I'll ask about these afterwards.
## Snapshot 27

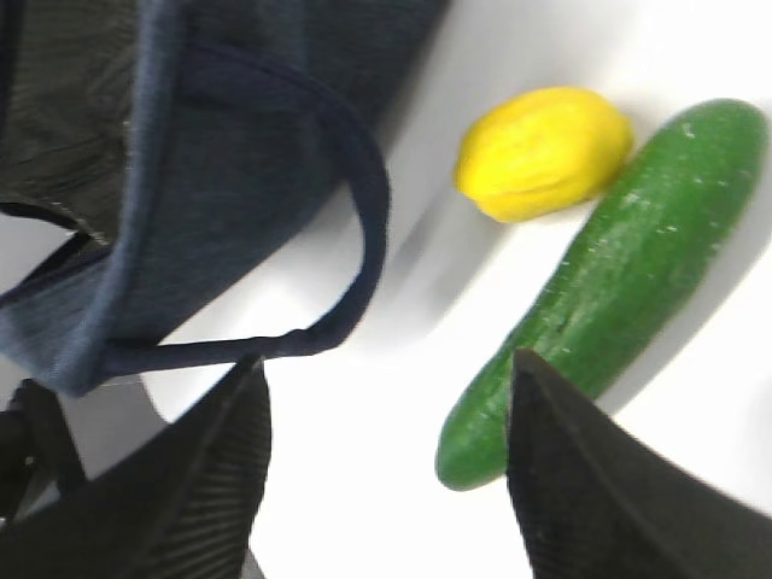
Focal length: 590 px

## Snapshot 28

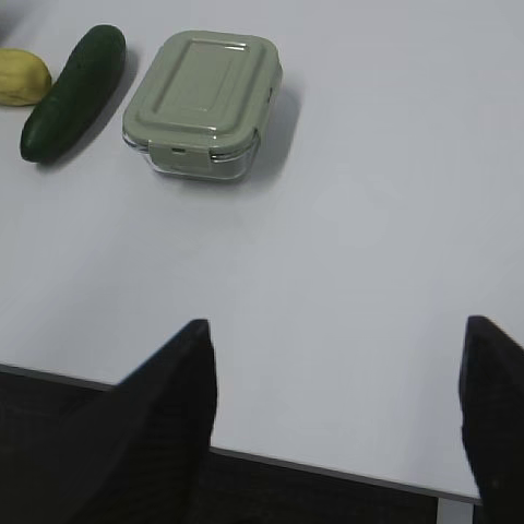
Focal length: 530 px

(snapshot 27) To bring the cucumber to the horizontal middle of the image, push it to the left.
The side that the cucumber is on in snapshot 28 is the left.
